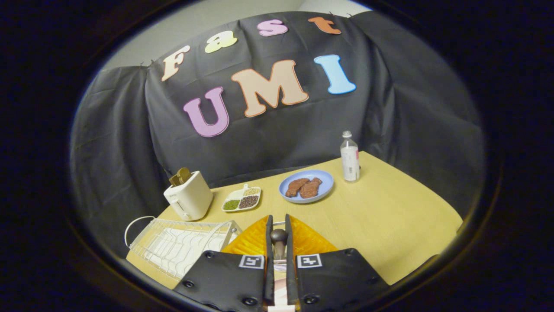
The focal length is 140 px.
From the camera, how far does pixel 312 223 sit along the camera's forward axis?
13.59 inches

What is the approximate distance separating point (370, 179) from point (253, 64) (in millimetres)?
897

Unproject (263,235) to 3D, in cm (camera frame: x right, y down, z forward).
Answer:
(-1.3, 6.9, 10.1)

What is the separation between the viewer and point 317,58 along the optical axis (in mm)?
594

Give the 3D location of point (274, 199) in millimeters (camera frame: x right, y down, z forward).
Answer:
(-18, 162, 512)

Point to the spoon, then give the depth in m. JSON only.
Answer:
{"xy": [279, 237], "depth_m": 0.100}

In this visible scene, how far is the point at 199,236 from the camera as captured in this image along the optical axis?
34.9 cm

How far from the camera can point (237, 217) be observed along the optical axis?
455 millimetres

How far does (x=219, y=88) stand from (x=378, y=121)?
98.7 cm

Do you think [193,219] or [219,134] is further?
[219,134]

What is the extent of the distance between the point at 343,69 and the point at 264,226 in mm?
932

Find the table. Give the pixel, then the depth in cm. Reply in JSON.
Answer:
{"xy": [389, 216], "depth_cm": 24.9}

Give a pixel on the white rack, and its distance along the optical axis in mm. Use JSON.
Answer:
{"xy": [177, 245], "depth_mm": 301}

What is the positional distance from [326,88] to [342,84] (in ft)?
0.35

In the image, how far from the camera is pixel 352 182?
1.472ft

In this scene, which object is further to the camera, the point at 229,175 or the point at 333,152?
the point at 229,175

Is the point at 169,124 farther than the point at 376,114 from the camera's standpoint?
Yes

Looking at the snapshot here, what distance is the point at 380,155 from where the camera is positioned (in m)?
0.73

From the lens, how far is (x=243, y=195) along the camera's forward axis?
565 millimetres

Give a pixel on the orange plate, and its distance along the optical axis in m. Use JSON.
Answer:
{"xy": [253, 242], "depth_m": 0.090}

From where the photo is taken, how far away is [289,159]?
2.724 ft
